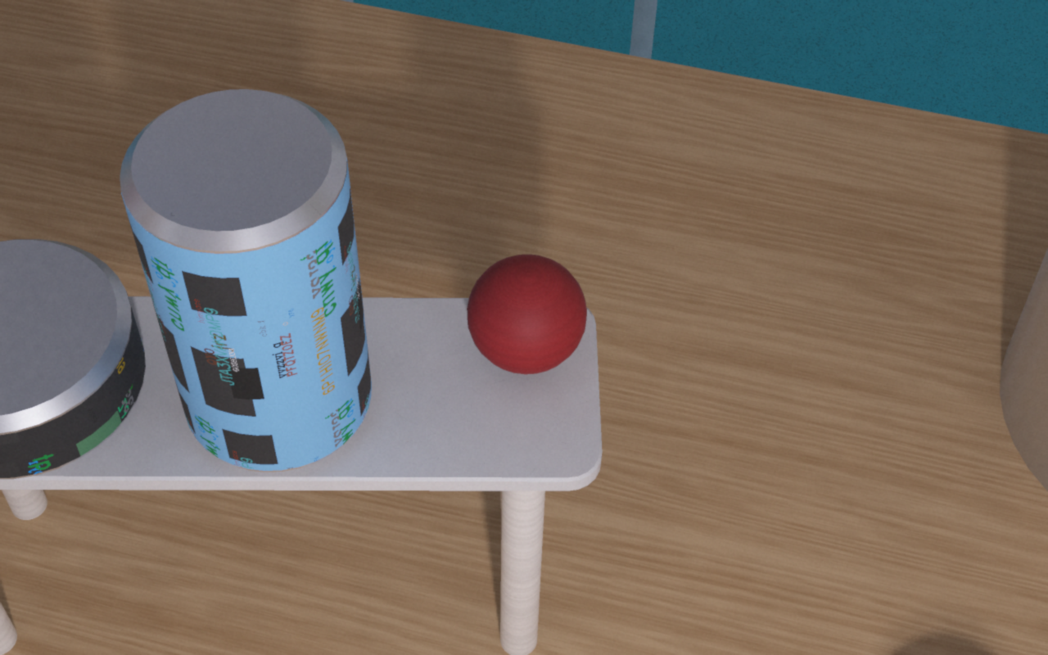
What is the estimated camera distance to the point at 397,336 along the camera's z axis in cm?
54.3

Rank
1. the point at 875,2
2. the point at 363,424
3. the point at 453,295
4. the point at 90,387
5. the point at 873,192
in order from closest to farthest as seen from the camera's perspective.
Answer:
the point at 90,387 → the point at 363,424 → the point at 453,295 → the point at 873,192 → the point at 875,2

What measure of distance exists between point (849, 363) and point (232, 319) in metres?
0.37

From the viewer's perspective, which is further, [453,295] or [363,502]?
[453,295]

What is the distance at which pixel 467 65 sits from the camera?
0.84 meters

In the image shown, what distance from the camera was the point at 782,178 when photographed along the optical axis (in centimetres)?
78.8

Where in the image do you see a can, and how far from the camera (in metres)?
(253, 274), 0.420 metres

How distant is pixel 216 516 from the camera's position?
652 millimetres

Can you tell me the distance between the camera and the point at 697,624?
0.62 m

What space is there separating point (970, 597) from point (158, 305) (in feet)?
1.24

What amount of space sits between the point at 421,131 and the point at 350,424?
0.33 metres

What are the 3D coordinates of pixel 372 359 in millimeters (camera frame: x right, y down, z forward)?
(-55, 12, 536)

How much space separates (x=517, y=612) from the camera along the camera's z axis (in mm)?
582

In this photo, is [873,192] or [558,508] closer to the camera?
[558,508]

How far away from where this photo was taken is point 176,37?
2.788ft

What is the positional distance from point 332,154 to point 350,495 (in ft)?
0.86

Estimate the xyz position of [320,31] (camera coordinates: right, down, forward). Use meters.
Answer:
(-0.118, -0.172, 0.855)

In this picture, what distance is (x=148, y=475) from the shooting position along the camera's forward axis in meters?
0.50
